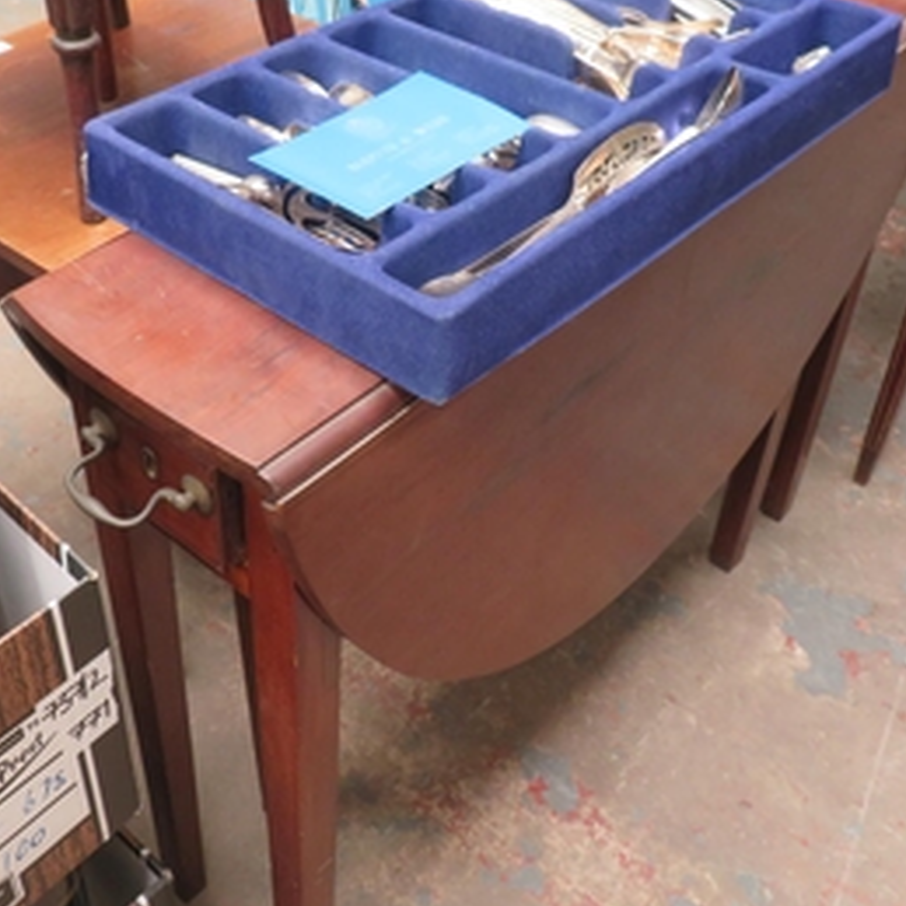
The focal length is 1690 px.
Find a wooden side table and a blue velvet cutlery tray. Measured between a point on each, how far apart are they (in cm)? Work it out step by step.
Wooden side table: at (477, 463), depth ≈ 111.9 cm
Blue velvet cutlery tray: at (484, 194), depth ≈ 107.0 cm
Gap across the image ≈ 17.3 cm
Depth gap = 111.9 - 107.0 = 4.9 cm
Distance = √(gap across the image² + depth gap²) = √(17.3² + 4.9²) = 18.0 cm
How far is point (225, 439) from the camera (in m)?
0.996
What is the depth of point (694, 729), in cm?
170.6
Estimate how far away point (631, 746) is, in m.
1.689
